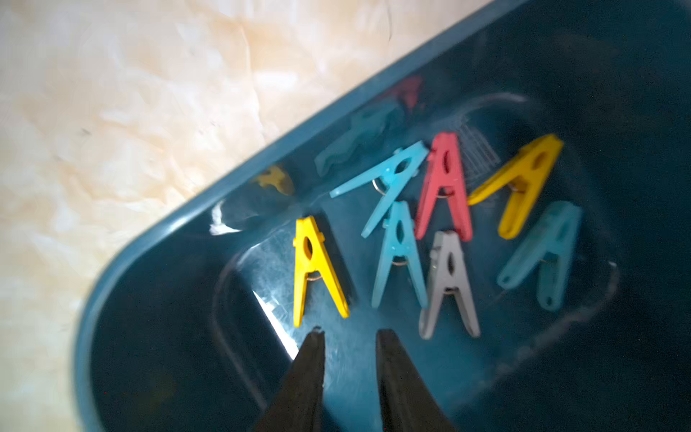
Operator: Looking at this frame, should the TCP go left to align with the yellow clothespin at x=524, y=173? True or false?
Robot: false
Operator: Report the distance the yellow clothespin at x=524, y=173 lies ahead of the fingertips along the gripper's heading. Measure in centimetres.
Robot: 7.1 centimetres
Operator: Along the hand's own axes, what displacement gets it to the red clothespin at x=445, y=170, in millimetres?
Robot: 51 millimetres to the right; 47 millimetres up; 72 millimetres forward
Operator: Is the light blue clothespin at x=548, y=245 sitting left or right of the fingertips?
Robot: right
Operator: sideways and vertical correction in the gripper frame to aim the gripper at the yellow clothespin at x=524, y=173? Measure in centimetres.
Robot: 9.5 centimetres to the right; 4.6 centimetres up
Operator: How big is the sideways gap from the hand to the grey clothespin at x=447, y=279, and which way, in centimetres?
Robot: 5.2 centimetres to the right
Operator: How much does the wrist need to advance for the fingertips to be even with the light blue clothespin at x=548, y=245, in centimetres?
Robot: 5.5 centimetres
